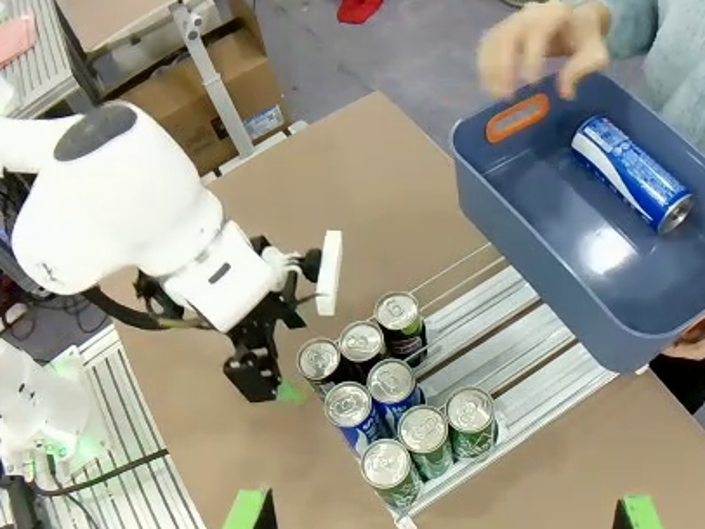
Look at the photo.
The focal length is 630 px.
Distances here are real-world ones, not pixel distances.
Please compute the straight-line distance between point [438, 44] and point [6, 278]. Tell me briefly. Answer: Best guess: 2.01 m.
Please compute the straight-line distance between point [610, 401] and point [582, 500]. Tell me briefly. Answer: Best guess: 0.13 m.
Please compute the straight-line distance between point [533, 411] and point [115, 85]. Tell me briefly. Answer: Best guess: 1.98 m.
point [6, 278] vs point [582, 500], which is further away
Answer in a sentence. Answer: The more distant is point [6, 278].
Depth comparison between point [115, 85] and point [533, 411]: which is farther? Tell me briefly. Answer: Point [115, 85], by depth.
Find the distance between point [271, 85] and the camera. Answer in a sentence. Answer: The depth is 2.19 m.
Checking: how far is point [610, 401] from my camera right now? Tell me briefly. Answer: Maybe 0.73 m.
Could you check if point [438, 44] is closer to the camera than 4 m? Answer: yes
